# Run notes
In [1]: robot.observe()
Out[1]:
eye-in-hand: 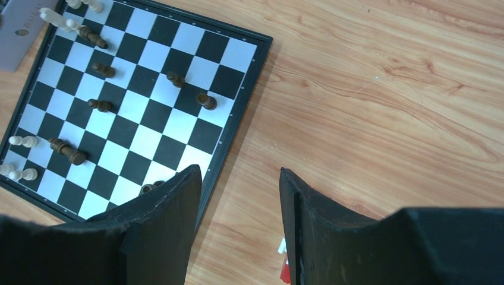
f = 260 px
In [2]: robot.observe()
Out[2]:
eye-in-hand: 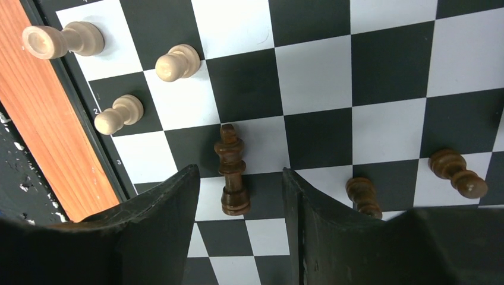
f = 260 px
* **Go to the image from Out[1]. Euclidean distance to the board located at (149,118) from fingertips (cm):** 21.8
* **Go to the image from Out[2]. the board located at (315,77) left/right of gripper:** right
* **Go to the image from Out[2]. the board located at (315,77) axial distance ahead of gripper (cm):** 2.5
